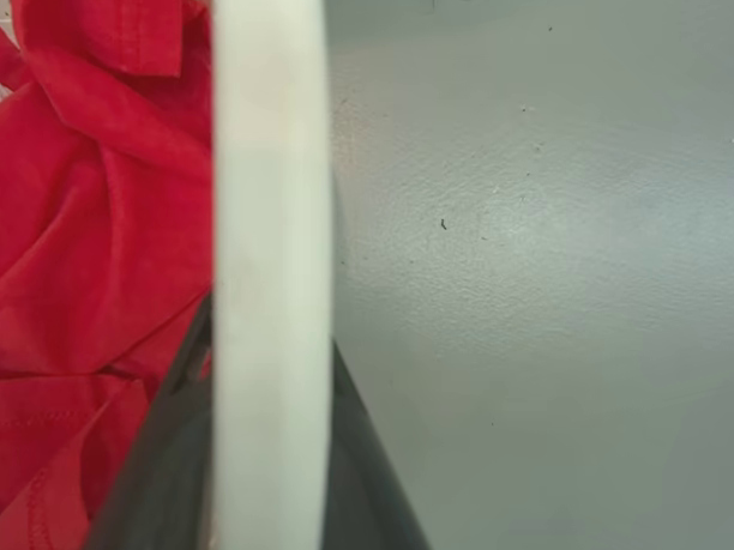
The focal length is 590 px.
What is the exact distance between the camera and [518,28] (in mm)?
207

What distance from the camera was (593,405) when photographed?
206 millimetres

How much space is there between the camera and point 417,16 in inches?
8.11

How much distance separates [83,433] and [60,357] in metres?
0.024

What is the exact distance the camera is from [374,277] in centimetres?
20.5

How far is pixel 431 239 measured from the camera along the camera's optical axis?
20.6cm

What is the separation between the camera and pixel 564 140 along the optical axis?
0.207 metres

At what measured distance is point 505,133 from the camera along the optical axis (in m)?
0.206

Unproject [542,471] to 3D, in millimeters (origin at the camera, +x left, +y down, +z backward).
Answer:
(-58, 66, -206)

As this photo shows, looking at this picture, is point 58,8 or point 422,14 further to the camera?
point 422,14

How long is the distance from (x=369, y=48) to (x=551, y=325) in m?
0.110

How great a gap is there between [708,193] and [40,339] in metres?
0.208

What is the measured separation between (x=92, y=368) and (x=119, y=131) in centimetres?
6.4

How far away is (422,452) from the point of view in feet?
0.672

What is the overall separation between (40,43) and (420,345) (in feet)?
0.475

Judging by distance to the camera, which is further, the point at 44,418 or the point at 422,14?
the point at 422,14

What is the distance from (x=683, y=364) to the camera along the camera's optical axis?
8.09 inches

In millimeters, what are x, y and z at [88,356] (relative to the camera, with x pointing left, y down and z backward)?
(75, 22, -153)

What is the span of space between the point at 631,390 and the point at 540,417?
30 mm

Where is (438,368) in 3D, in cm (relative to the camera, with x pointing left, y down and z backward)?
(-2.4, 3.2, -20.6)
